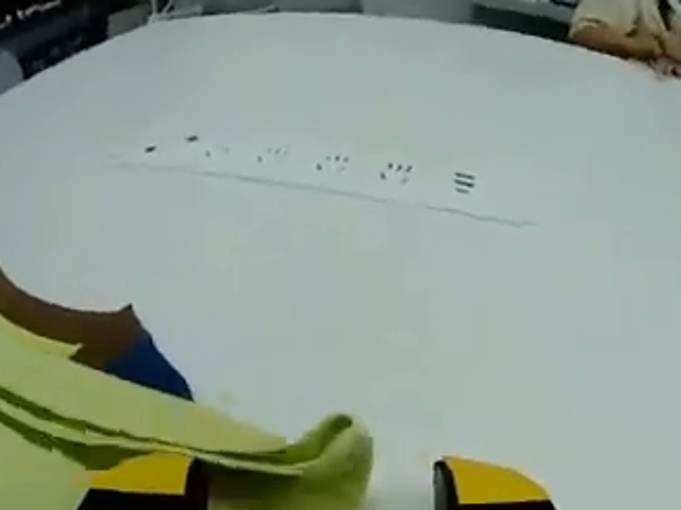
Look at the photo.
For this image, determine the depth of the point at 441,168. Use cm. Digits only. 28.1
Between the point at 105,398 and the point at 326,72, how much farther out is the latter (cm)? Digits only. 30.3
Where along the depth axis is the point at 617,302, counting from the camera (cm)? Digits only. 18.8
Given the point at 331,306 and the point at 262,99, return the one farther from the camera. point at 262,99
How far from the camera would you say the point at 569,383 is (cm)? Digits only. 15.5
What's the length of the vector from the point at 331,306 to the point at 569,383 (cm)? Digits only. 10.6
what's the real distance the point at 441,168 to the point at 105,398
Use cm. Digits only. 23.5
